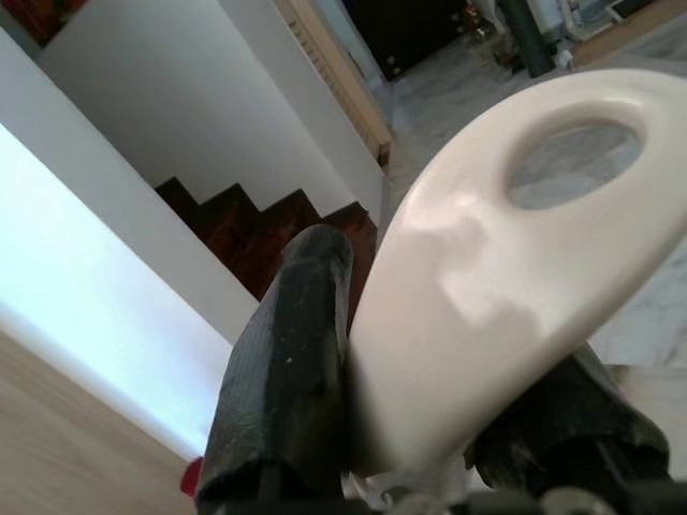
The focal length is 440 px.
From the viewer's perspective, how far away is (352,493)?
0.208 ft

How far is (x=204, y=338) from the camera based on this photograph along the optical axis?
0.858m

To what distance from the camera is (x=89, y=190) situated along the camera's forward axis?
0.761 metres

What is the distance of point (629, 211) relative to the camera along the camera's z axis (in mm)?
76

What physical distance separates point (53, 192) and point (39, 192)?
0.086ft

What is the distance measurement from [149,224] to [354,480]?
864mm

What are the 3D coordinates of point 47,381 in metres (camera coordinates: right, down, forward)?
(-0.681, 0.291, 0.968)

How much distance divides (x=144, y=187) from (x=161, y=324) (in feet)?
0.909

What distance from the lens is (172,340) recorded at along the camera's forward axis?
87.2 cm

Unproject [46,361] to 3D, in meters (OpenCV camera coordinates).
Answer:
(-0.680, 0.244, 0.964)

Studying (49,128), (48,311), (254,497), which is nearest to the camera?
(254,497)

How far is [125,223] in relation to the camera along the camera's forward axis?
79.1cm

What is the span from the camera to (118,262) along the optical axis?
799 mm

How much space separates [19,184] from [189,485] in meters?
0.710

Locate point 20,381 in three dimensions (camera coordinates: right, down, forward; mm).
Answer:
(-709, 278, 926)

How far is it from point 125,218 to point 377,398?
84.7 centimetres

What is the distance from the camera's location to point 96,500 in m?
0.945

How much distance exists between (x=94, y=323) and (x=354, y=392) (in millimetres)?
975

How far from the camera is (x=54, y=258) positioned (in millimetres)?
814

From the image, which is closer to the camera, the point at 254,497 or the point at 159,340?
the point at 254,497

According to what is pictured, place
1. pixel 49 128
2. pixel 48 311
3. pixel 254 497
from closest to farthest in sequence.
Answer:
1. pixel 254 497
2. pixel 49 128
3. pixel 48 311

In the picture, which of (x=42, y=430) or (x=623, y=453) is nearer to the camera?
(x=623, y=453)

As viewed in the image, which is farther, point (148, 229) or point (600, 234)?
point (148, 229)
